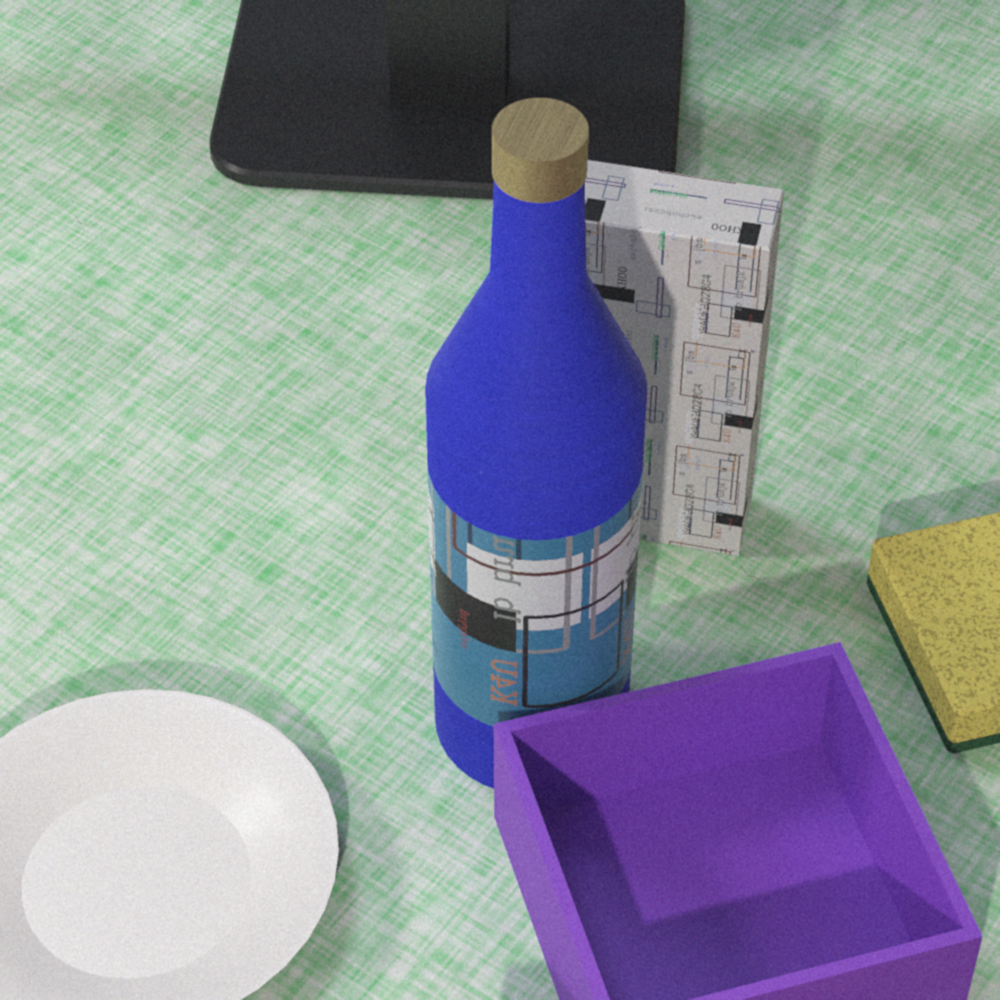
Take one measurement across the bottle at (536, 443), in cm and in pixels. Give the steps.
Real size ≈ 7.4 cm
Endpoints: (427, 443), (643, 443)
Size in pixels = 643 − 427 = 216 px
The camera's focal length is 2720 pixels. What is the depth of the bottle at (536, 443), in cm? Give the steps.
Distance = focal length × real size / size in pixels = 2720 × 7.4 / 216 = 93.2 cm
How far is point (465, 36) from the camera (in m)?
1.263
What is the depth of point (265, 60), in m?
1.318
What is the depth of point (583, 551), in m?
0.941
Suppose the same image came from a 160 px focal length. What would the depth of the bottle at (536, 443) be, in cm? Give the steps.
Distance = focal length × real size / size in pixels = 160 × 7.4 / 216 = 5.5 cm
